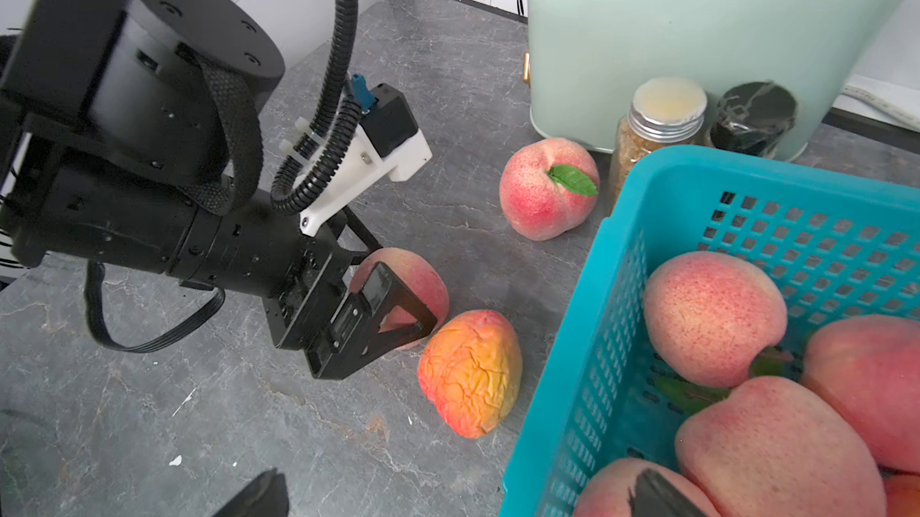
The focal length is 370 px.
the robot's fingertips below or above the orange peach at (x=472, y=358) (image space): below
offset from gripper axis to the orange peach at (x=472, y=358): right 0.6 centimeters, down 7.7 centimeters
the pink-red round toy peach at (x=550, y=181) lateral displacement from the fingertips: right 6.6 centimeters
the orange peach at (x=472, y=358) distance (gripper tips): 13.6 centimeters
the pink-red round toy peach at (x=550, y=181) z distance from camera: 28.2 centimeters
